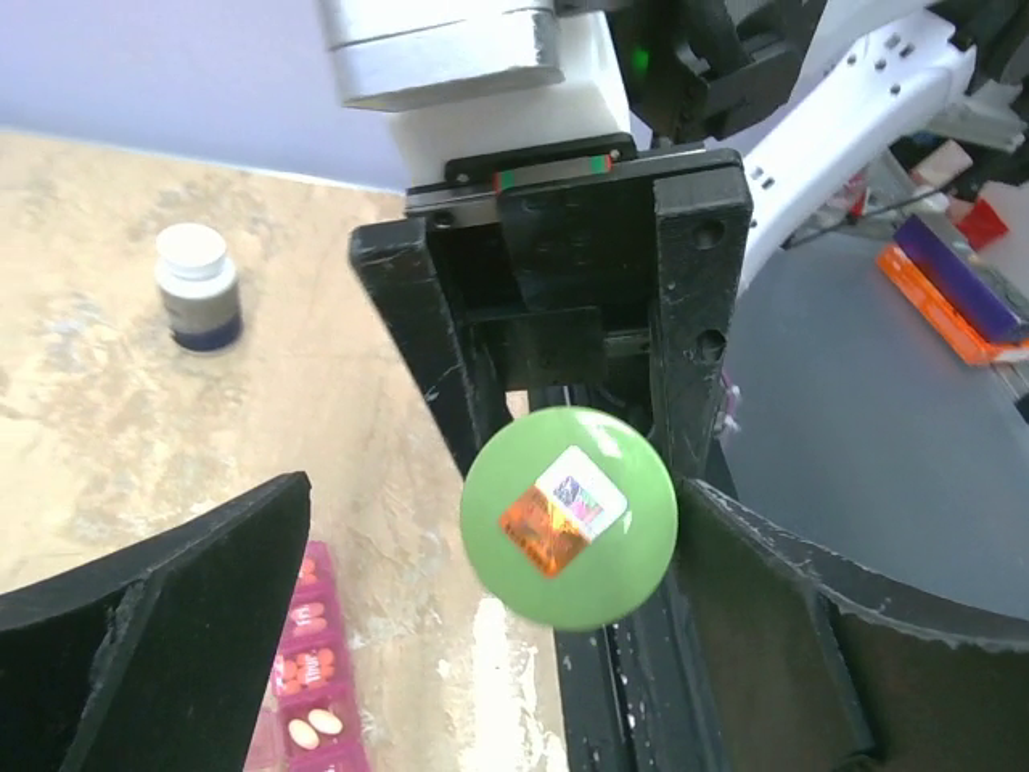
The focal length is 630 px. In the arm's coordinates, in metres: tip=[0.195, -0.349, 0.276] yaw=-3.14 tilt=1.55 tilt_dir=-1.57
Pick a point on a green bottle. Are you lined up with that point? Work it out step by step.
Green bottle: pixel (569, 513)
Where the gripper would land if lowered vertically: (490, 494)
Gap right in the image ≈ 0.017 m
Gap up in the image ≈ -0.007 m
Image right, in the arm's axes = (cos(yaw), sin(yaw)) = (cos(-3.14), sin(-3.14)) = (-1.000, -0.002)
Image up, in the arm's axes = (-sin(yaw), cos(yaw)) = (0.002, -1.000)
Move = gap right × image right + gap up × image up = 0.017 × (-1.000, -0.002) + (-0.007) × (0.002, -1.000) = (-0.017, 0.007) m
Target = tip + move = (0.195, -0.349) + (-0.017, 0.007) = (0.178, -0.342) m
Length of the move = √((-0.017)² + 0.007²) = 0.018 m
Lined up (within 0.02 m)? 0.018 < 0.02, so yes
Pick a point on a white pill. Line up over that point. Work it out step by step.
White pill: pixel (323, 719)
Where the gripper would land if lowered vertically: (490, 494)
Gap right in the image ≈ -0.047 m
Gap up in the image ≈ 0.005 m (as if seen from straight overhead; perspective puts the point's pixel below the landing spot)
Image right, in the arm's axes = (cos(yaw), sin(yaw)) = (cos(-3.14), sin(-3.14)) = (-1.000, -0.002)
Image up, in the arm's axes = (-sin(yaw), cos(yaw)) = (0.002, -1.000)
Move = gap right × image right + gap up × image up = -0.047 × (-1.000, -0.002) + 0.005 × (0.002, -1.000) = (0.047, -0.005) m
Target = tip + move = (0.195, -0.349) + (0.047, -0.005) = (0.242, -0.354) m
Length of the move = √(0.047² + (-0.005)²) = 0.047 m
Lined up already (within 0.02 m)? 0.047 ≥ 0.02, so no
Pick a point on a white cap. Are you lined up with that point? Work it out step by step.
White cap: pixel (190, 248)
Where the gripper would land if lowered vertically: (490, 494)
Gap right in the image ≈ -0.182 m
Gap up in the image ≈ 0.261 m
Image right, in the arm's axes = (cos(yaw), sin(yaw)) = (cos(-3.14), sin(-3.14)) = (-1.000, -0.002)
Image up, in the arm's axes = (-sin(yaw), cos(yaw)) = (0.002, -1.000)
Move = gap right × image right + gap up × image up = -0.182 × (-1.000, -0.002) + 0.261 × (0.002, -1.000) = (0.183, -0.261) m
Target = tip + move = (0.195, -0.349) + (0.183, -0.261) = (0.378, -0.610) m
Length of the move = √(0.183² + (-0.261)²) = 0.319 m
Lined up (within 0.02 m)? 0.319 ≥ 0.02, so no
